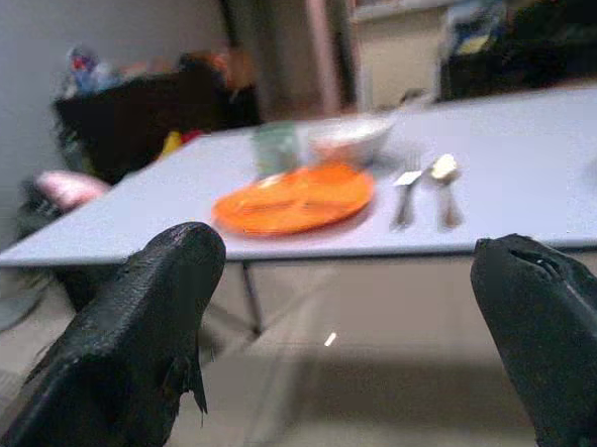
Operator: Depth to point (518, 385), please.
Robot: That's 8.1 centimetres.
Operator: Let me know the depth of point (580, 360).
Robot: About 6.4 centimetres.
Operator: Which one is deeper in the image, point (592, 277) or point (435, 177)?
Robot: That's point (435, 177).
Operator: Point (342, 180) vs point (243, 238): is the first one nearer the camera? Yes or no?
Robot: no
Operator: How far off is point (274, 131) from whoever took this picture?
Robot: Looks like 71.8 centimetres.
